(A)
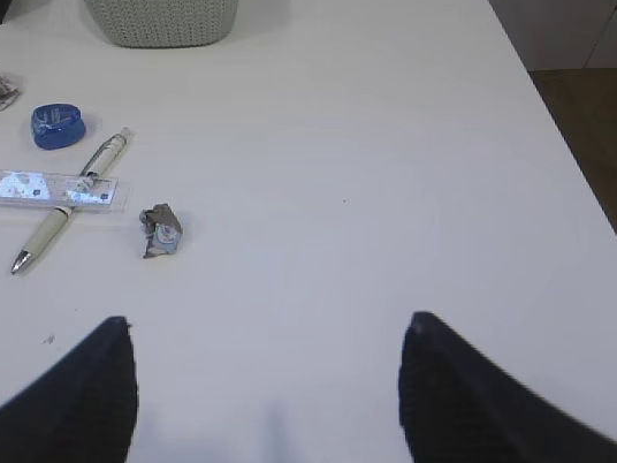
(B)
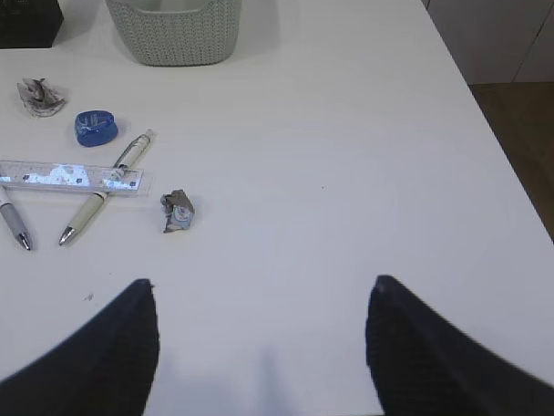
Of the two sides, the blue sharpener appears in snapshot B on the left.
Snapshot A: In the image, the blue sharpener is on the left.
